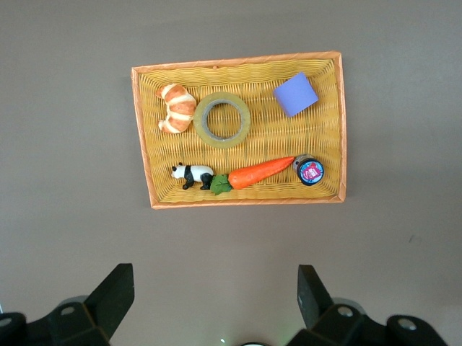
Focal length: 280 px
Compute the distance along the gripper's forward axis from the finger tips to the tape at column 219, row 97. Answer in a sentence.
Along where the gripper points, the separation between its tips and the tape at column 219, row 97 is 0.394 meters.
In the end effector's frame, what displacement reaches the croissant at column 180, row 101? Answer in a sentence.
To land the fingertips on the croissant at column 180, row 101, translate the gripper 0.093 meters left, 0.175 meters up and 0.401 meters forward.
Please tell me how far I should go up or down in the gripper's own frame to center on the tape at column 219, row 97. Answer in a sentence.
From the hand camera's perspective, the tape at column 219, row 97 is offset from the gripper centerline by 0.180 meters up.
